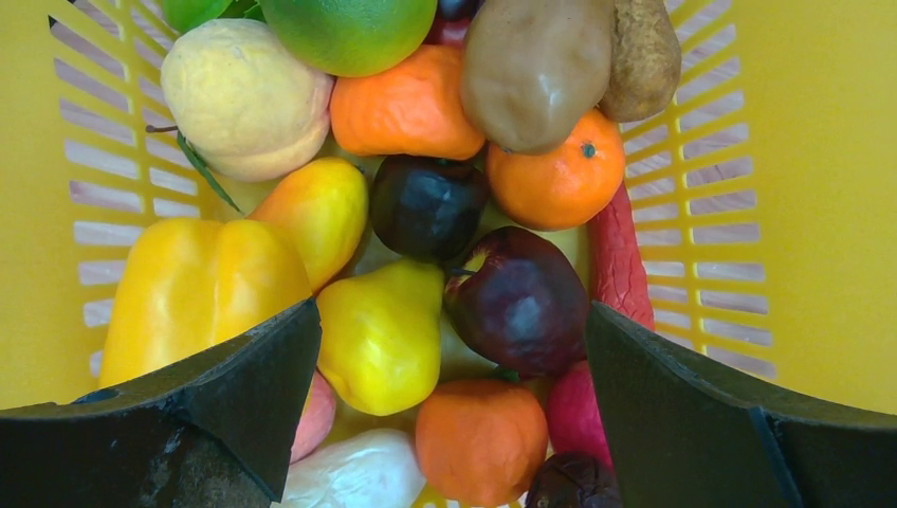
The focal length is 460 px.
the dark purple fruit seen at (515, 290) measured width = 8.0 cm
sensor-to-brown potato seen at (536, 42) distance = 17.3 cm
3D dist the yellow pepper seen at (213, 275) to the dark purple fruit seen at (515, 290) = 13.1 cm
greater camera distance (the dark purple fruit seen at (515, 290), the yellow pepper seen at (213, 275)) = The dark purple fruit
